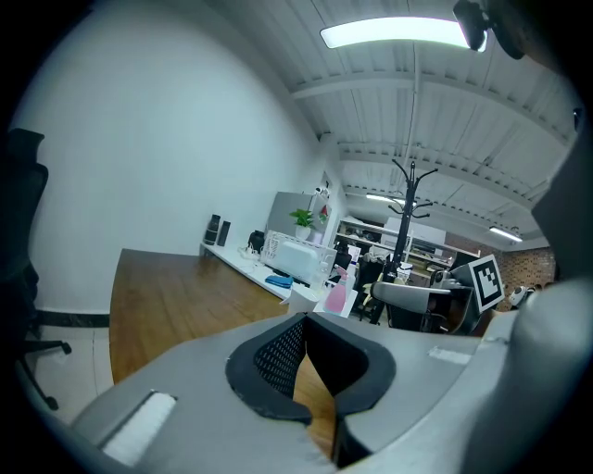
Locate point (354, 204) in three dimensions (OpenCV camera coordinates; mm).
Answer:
(1641, -1001, 3864)

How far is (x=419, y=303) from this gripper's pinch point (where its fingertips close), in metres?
0.129

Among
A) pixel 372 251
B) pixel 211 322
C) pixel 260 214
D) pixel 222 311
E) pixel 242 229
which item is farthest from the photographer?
pixel 372 251

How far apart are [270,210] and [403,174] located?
2.566 m

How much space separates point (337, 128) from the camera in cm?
178.3

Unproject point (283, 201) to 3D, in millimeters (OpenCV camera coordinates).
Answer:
(-157, -405, 1494)

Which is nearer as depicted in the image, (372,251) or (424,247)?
(372,251)

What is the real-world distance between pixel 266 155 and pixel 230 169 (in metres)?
0.449

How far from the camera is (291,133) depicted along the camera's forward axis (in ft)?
4.838

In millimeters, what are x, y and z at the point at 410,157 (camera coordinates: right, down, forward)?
(1835, -1326, 1742)

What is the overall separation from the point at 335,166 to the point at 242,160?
1734 mm

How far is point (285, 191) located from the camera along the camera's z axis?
5.536 feet

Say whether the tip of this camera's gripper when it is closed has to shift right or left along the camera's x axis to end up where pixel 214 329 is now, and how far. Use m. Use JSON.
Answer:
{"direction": "left", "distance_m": 0.230}

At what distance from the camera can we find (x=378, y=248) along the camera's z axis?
69.46 inches

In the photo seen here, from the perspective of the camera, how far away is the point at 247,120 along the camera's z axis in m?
0.987

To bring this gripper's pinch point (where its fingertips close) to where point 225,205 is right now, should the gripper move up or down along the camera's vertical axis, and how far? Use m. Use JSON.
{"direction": "up", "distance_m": 0.329}

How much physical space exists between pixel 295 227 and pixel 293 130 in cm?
122.9

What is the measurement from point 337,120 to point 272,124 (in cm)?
107.2

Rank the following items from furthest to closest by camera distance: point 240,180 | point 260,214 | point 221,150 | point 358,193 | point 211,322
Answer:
point 358,193 → point 260,214 → point 240,180 → point 221,150 → point 211,322

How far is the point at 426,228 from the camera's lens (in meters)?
2.923

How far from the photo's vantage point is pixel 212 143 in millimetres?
833

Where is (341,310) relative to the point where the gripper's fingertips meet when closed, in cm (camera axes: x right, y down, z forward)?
(17.0, 24.7, 41.6)

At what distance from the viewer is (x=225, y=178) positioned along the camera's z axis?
1.023 meters

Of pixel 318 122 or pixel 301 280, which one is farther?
pixel 318 122

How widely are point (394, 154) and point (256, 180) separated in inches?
88.14

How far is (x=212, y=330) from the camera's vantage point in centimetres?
29.2
